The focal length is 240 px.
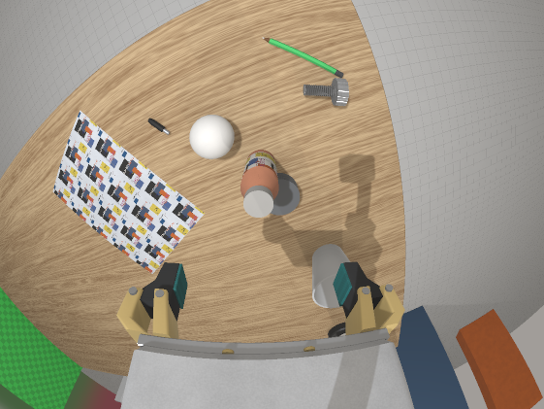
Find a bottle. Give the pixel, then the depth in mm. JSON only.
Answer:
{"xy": [259, 184], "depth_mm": 245}

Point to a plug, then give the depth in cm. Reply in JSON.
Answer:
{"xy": [158, 125], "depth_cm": 31.3}

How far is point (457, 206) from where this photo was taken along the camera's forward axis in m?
1.125

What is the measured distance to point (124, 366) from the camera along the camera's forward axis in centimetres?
74.1

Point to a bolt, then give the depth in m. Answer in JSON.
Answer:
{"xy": [335, 91], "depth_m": 0.284}

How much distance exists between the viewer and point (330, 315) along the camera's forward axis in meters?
0.524

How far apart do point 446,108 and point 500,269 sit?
175.8 cm

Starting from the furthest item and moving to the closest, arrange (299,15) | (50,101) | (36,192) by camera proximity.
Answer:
(50,101) > (36,192) > (299,15)

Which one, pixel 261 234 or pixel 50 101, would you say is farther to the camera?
pixel 50 101

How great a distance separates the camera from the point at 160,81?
0.291 metres

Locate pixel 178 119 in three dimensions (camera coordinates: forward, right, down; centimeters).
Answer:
(32.0, -13.6, -12.6)

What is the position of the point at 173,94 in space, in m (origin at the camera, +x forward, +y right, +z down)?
(0.302, -0.142, -0.161)

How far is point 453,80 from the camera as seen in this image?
0.815 meters

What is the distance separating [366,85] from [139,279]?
0.584 metres

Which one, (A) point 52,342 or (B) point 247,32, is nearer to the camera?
(B) point 247,32

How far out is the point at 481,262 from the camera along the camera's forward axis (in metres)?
1.366

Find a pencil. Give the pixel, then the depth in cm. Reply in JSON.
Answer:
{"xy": [304, 56], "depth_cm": 27.8}

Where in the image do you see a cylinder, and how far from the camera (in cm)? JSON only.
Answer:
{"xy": [285, 195], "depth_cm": 34.9}

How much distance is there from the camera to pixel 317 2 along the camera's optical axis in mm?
246

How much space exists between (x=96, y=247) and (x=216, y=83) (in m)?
0.434

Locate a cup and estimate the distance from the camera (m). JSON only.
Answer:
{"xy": [324, 269], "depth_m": 0.362}

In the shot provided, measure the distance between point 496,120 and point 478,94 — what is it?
0.236m

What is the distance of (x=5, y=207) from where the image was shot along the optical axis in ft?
1.231
